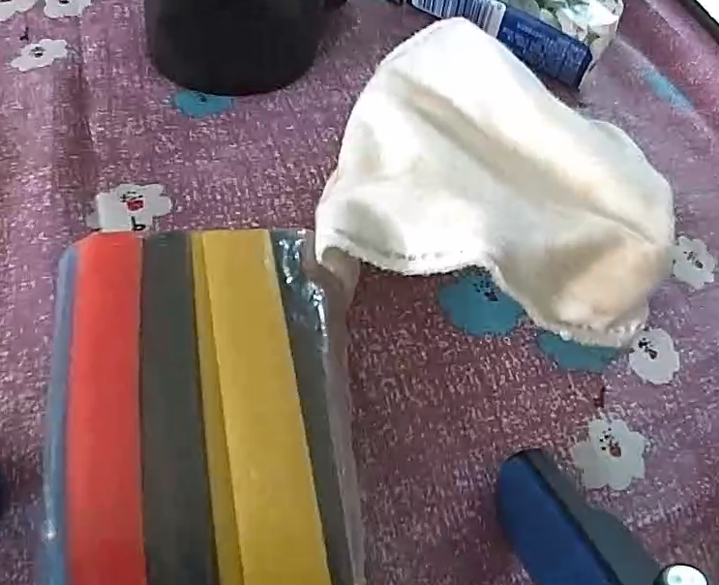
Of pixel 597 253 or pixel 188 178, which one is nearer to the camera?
pixel 597 253

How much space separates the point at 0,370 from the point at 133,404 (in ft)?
0.132

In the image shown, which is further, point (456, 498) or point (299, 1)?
point (299, 1)

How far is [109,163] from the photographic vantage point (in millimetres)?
148

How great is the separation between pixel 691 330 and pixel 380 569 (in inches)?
4.26

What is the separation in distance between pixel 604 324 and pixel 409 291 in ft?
0.153

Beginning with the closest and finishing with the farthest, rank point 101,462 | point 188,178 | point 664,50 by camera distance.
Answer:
point 101,462 → point 188,178 → point 664,50

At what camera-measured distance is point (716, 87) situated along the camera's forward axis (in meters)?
0.218

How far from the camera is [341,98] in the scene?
0.174 meters

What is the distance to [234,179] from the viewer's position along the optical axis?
0.493 ft

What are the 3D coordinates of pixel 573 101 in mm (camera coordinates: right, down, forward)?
(78, -66, 194)

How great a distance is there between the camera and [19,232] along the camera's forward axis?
12.9 cm

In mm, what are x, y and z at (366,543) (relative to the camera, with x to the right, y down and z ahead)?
(3, 48, 108)

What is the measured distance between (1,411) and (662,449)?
0.151 metres

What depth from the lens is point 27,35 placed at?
0.171 metres

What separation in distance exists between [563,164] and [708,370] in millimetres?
70

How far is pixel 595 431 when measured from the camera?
0.423ft

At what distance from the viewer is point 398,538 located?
4.30 inches

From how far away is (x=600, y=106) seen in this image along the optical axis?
0.196 meters

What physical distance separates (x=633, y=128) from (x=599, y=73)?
3.0 cm

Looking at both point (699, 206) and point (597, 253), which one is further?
point (699, 206)

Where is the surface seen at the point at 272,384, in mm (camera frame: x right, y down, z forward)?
(-15, 16, 105)

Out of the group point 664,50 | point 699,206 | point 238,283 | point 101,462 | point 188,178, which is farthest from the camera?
point 664,50
